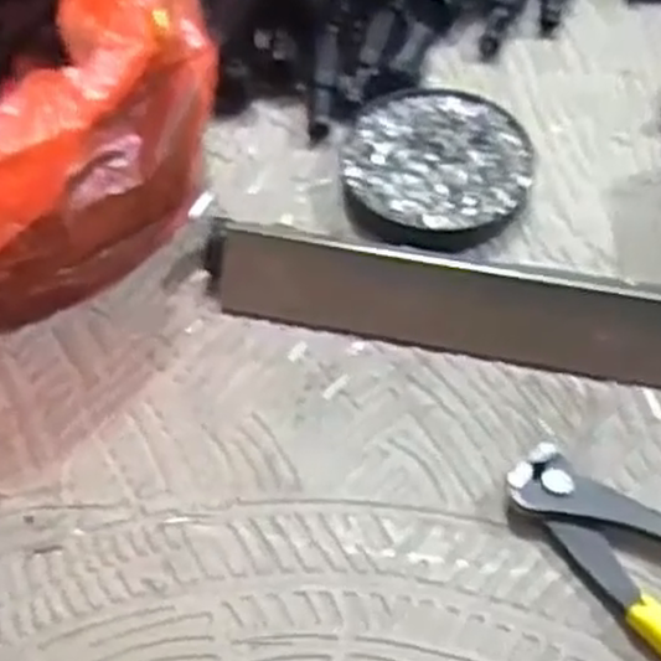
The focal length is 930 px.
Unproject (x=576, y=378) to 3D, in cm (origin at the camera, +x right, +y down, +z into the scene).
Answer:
(9.9, 2.0, 37.5)

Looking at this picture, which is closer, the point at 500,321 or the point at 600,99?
the point at 500,321

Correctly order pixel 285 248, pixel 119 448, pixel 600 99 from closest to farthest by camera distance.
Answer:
pixel 119 448, pixel 285 248, pixel 600 99

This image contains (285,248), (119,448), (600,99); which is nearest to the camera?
(119,448)

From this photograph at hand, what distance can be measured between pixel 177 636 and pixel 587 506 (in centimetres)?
15.4

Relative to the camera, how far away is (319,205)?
17.23 inches

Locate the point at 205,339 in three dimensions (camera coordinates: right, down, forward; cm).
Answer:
(-5.3, 0.4, 39.2)

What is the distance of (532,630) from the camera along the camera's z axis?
0.32m

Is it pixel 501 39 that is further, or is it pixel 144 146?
pixel 501 39

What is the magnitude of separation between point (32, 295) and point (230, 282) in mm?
83

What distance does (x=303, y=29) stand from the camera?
47.1 cm

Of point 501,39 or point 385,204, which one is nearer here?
point 385,204

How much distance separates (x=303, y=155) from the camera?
0.46m

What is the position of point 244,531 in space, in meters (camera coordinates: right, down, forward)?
(-0.032, 0.075, 0.340)

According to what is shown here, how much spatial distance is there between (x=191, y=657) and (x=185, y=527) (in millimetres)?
49

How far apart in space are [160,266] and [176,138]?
0.06m

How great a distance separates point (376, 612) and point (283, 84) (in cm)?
26.5

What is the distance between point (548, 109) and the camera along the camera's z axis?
1.532 feet

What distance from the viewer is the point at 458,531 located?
33.9 centimetres

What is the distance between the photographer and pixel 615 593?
316mm

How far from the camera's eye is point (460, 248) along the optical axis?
414 mm

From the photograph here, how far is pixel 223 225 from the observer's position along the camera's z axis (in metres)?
0.40

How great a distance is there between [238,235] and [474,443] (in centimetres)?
13.0
